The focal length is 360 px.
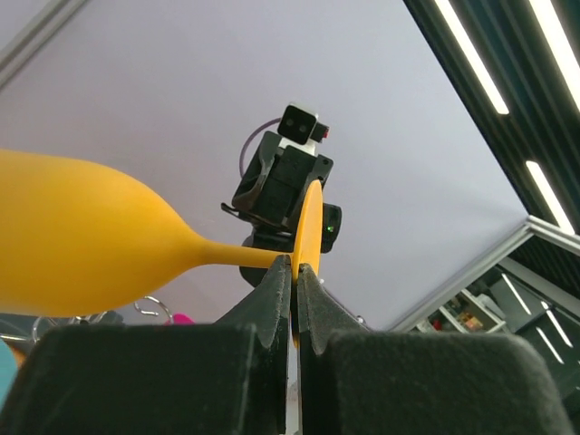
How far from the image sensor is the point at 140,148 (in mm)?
724

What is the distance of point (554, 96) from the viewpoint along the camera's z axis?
2.216 m

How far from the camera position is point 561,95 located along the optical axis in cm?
216.3

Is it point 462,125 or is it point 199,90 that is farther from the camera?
point 462,125

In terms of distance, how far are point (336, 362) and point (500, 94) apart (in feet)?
10.432

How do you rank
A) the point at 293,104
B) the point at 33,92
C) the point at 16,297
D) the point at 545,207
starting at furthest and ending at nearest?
the point at 545,207
the point at 33,92
the point at 293,104
the point at 16,297

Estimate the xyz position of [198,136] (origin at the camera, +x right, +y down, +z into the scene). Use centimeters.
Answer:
(-20.2, -17.5, 73.2)

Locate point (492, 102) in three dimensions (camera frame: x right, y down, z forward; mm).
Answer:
(1547, -926, 2751)

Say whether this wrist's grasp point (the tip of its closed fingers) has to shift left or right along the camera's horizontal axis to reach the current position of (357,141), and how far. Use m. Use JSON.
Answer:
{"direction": "right", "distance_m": 0.138}

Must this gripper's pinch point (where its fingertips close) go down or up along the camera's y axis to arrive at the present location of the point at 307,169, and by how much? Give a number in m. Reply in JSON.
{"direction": "up", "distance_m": 0.080}

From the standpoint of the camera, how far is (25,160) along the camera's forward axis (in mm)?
147

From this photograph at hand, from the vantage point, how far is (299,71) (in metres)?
0.716

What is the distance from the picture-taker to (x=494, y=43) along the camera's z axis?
7.676 feet

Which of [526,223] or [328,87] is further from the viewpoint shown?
[526,223]

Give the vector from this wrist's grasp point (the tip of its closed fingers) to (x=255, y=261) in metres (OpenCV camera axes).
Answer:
(-0.017, 0.000, 0.008)

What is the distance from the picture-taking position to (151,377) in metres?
0.031

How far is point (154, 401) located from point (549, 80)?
2792mm

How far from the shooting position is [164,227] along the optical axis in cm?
15.5

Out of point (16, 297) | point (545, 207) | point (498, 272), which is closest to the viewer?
point (16, 297)

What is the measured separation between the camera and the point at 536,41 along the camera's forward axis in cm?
204.8

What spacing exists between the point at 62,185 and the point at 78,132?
0.670 meters

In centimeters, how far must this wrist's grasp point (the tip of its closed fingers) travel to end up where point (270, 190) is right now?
26.7

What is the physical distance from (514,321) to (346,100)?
14.374ft

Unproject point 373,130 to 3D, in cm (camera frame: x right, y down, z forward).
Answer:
(17.2, -20.0, 77.9)

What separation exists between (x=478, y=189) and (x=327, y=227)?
0.563 meters

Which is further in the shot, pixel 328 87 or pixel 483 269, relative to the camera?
pixel 483 269

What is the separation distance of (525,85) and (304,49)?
7.642ft
